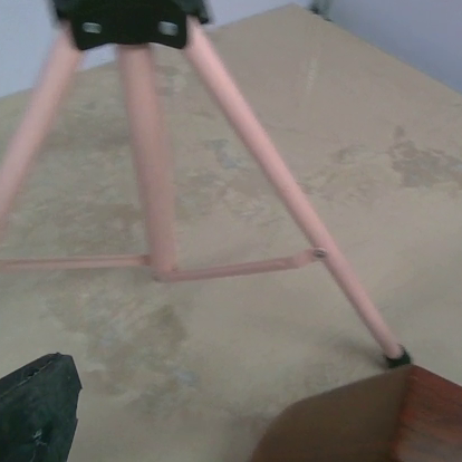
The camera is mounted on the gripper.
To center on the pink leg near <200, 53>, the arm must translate left.
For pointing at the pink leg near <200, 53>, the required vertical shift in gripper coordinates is up.
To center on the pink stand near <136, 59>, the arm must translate left.
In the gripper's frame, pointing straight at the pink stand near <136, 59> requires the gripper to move up.
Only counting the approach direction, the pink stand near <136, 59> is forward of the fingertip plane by 14.8 cm.
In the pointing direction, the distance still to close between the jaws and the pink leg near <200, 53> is 14.1 cm.
